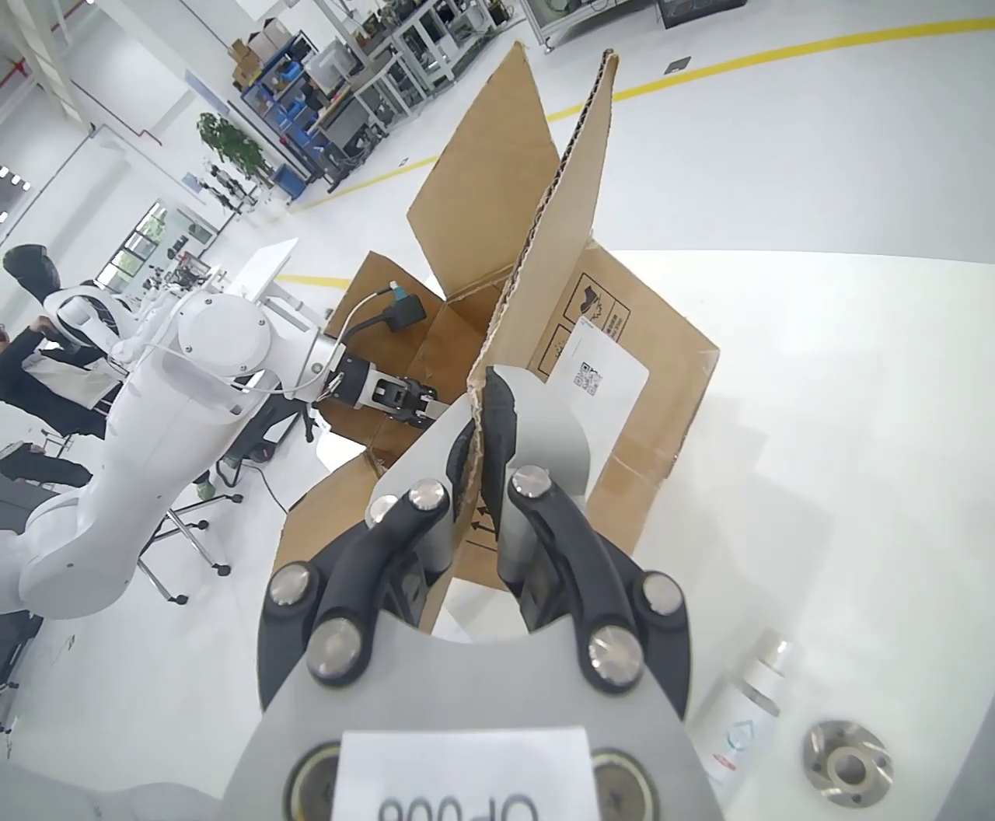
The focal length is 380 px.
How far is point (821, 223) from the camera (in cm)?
105.9
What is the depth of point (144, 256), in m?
5.73
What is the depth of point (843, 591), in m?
0.28
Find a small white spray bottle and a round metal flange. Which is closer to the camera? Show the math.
Small white spray bottle: at (744, 710), depth ~ 26.2 cm
Round metal flange: at (855, 753), depth ~ 21.4 cm
Depths: 21.4 < 26.2
Answer: round metal flange
